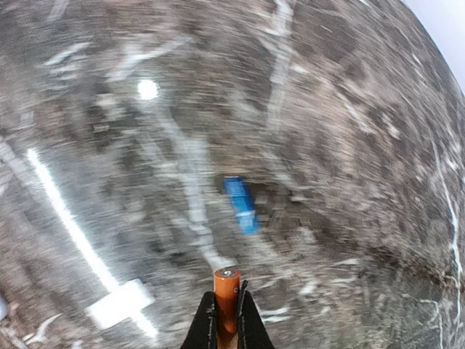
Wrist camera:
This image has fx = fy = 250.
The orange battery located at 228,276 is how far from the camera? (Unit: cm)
About 8.7 cm from the camera.
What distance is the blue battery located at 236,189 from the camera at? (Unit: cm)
Around 18.2 cm.
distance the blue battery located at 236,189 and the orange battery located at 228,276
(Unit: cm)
Looks like 9.8 cm.
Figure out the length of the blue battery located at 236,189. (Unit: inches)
around 1.7 in
